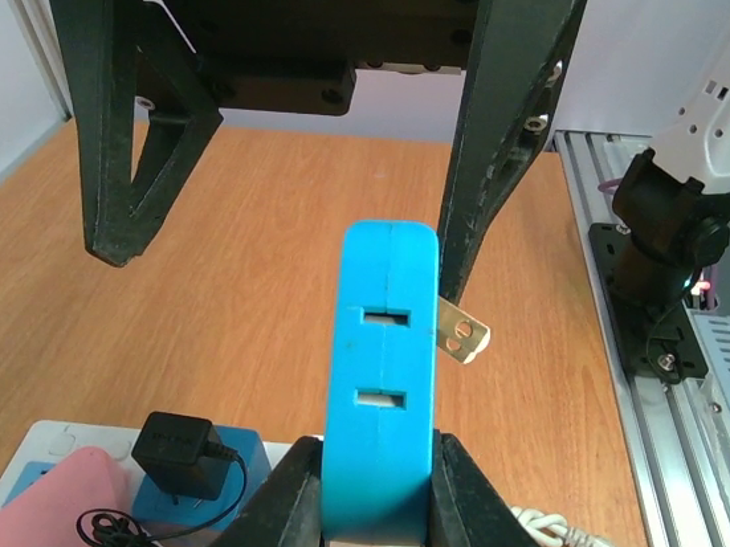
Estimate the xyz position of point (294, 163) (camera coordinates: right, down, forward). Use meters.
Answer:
(-0.091, -0.143, 0.679)

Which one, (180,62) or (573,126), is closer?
(180,62)

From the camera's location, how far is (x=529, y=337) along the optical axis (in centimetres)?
47.8

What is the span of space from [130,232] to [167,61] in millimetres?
54

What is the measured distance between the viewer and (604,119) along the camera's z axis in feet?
2.367

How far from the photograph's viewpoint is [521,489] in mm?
378

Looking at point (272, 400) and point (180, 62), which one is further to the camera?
point (272, 400)

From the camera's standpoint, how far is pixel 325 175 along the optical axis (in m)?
0.660

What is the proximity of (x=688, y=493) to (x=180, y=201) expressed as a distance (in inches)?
22.64

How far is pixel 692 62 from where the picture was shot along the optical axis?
658 mm

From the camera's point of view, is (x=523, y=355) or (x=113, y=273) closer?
(x=523, y=355)

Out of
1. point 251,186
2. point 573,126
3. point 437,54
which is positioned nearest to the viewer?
point 437,54

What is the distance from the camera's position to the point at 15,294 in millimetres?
514

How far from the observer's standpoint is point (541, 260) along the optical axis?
55.2 centimetres

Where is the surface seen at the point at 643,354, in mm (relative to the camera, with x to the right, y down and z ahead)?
(243, 71, 447)

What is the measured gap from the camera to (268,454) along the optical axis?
36.8cm

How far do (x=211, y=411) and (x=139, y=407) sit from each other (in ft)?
0.195

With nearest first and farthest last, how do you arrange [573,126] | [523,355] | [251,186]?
[523,355] < [251,186] < [573,126]

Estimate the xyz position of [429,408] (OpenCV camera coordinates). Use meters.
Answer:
(0.010, 0.020, 0.077)

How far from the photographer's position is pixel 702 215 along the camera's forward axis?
39.2 centimetres

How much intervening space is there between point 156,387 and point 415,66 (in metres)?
0.371

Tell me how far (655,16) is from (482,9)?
0.661m

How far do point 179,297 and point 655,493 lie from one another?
44.2cm
